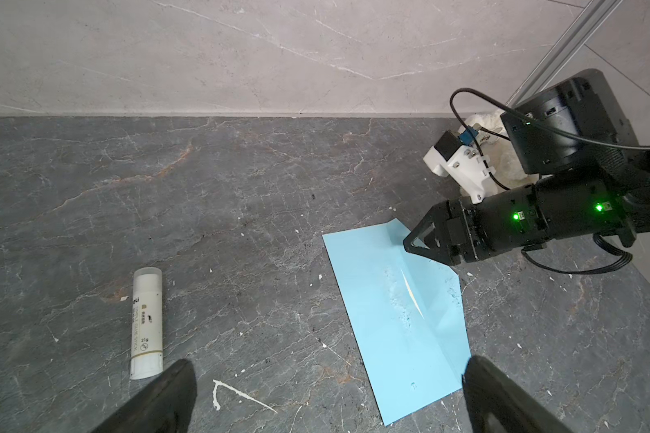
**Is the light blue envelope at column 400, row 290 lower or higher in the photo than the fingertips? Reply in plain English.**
The light blue envelope at column 400, row 290 is higher in the photo.

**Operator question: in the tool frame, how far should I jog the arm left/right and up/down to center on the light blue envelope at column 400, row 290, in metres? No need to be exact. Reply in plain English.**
To line the gripper up with the light blue envelope at column 400, row 290 in its own frame, it should move 0.10 m right and 0.16 m down.

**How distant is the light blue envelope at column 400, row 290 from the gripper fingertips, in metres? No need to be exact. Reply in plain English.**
The gap from the gripper tips to the light blue envelope at column 400, row 290 is around 0.30 m.

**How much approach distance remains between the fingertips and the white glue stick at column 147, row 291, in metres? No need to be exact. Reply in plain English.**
Measured along the approach axis, the fingertips are short of the white glue stick at column 147, row 291 by 0.16 m.

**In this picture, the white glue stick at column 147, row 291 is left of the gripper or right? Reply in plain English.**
In the photo, the white glue stick at column 147, row 291 is found to the left of the gripper.

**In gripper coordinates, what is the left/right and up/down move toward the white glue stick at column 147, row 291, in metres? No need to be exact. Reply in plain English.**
In the end effector's frame, pointing the fingers straight at the white glue stick at column 147, row 291 calls for a shift of 0.18 m left and 0.10 m down.

